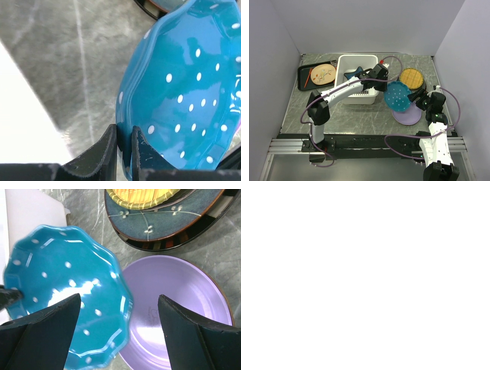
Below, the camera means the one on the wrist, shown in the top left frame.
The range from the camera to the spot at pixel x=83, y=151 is 12.3 inches.
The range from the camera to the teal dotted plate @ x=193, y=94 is 8.0 inches.
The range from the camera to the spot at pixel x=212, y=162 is 8.9 inches.
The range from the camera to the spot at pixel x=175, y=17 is 6.1 inches.
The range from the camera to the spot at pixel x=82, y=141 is 12.3 inches.
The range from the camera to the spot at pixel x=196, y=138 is 8.6 inches.
